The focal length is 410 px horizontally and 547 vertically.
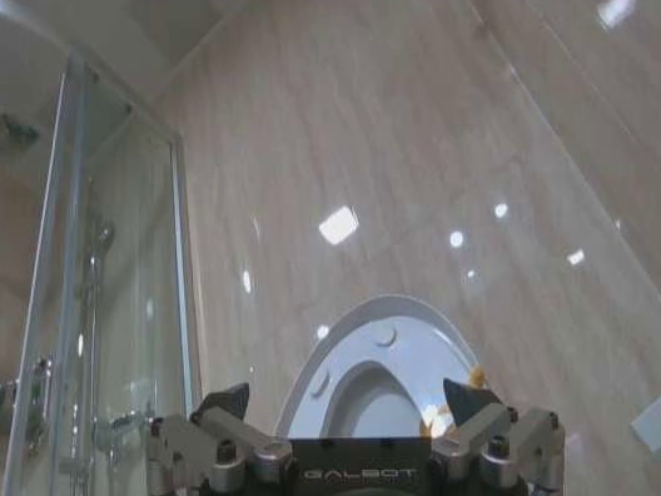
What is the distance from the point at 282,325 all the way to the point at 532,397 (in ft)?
2.082

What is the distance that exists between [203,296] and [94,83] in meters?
0.640

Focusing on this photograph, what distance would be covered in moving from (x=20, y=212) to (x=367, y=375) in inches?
74.80

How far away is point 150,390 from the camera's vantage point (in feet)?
3.752

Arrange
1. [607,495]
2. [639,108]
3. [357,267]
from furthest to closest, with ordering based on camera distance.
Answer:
[357,267], [607,495], [639,108]

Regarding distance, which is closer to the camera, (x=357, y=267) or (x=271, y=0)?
(x=357, y=267)

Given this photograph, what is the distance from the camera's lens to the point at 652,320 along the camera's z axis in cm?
66.6

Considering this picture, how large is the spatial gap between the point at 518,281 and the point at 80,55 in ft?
4.516

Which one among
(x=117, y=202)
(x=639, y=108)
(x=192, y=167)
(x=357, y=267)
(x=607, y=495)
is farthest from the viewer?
(x=192, y=167)

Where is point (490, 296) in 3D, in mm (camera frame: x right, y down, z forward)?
(331, 75, 839)

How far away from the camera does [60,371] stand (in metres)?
0.881

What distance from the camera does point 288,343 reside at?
1.083 m

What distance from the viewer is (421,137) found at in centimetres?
108.4

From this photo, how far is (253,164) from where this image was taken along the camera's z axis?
4.641 ft

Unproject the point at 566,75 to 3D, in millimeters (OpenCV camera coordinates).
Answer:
(333, -182, 579)

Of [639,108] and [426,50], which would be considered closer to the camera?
[639,108]

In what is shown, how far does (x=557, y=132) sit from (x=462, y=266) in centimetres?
29.3

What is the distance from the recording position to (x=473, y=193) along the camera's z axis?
3.106 feet

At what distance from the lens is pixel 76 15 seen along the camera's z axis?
1675mm

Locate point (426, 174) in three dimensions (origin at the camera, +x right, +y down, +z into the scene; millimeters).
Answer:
(243, -138, 1036)

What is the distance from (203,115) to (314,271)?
0.873 meters

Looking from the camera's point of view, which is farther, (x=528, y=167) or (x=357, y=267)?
(x=357, y=267)

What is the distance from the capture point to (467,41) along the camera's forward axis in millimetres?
1105
